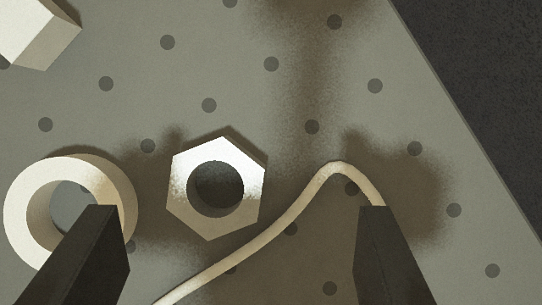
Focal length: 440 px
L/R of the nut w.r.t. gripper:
left
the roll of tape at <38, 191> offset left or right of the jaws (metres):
0.091 to the left
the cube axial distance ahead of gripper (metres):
0.078
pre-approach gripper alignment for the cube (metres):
0.086 to the left, then 0.039 up
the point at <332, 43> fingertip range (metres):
0.111
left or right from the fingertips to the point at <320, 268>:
right
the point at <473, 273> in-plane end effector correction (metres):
0.103 to the right, then 0.067 down
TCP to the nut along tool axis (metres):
0.056
